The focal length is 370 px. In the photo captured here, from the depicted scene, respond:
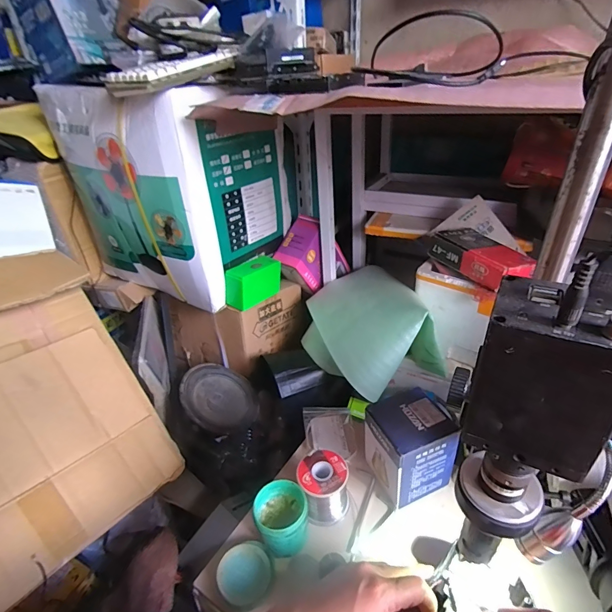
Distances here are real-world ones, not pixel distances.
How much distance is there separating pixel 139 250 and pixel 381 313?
0.631m

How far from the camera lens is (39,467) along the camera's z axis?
0.591 m

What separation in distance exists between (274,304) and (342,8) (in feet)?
3.239

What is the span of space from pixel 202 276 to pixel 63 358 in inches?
13.18

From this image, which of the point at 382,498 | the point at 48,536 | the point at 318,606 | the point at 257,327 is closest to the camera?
the point at 318,606

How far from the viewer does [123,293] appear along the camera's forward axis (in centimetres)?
108.4

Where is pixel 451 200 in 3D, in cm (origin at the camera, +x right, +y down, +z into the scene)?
(41.8, -29.9, 104.9)

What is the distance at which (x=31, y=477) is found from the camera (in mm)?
579

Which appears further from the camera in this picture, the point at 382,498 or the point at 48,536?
the point at 48,536

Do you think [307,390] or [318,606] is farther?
[307,390]

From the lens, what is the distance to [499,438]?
0.205 metres

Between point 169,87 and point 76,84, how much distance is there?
0.346 m

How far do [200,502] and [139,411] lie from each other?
30.7cm

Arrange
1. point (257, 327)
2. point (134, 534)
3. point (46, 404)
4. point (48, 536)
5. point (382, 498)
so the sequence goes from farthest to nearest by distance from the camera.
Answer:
1. point (257, 327)
2. point (134, 534)
3. point (46, 404)
4. point (48, 536)
5. point (382, 498)

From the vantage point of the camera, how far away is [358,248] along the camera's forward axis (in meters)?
1.240

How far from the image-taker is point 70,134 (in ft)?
2.820

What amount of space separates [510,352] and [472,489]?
139 millimetres

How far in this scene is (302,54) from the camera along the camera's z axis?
26.47 inches

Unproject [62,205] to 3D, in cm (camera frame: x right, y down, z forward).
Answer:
(-64.2, -26.3, 100.7)

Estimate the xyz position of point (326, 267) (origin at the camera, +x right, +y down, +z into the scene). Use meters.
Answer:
(0.060, -0.110, 1.068)

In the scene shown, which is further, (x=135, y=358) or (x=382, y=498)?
(x=135, y=358)

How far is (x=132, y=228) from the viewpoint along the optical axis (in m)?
0.905

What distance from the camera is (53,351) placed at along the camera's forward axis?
667 mm
